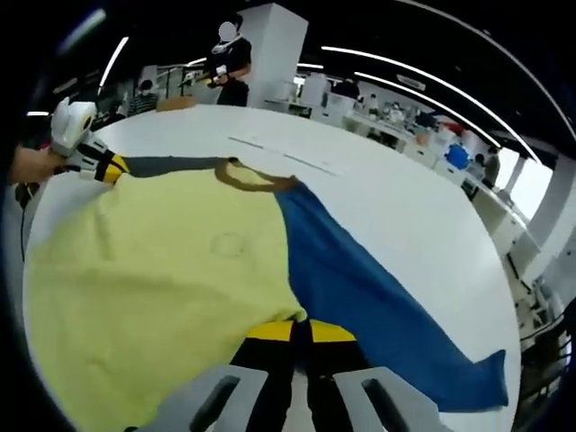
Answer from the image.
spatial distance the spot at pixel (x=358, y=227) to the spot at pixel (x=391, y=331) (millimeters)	136
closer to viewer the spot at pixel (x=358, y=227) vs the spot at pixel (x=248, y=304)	spot at pixel (x=248, y=304)
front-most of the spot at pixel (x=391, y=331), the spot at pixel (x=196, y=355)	spot at pixel (x=196, y=355)
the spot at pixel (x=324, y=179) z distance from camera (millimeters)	316
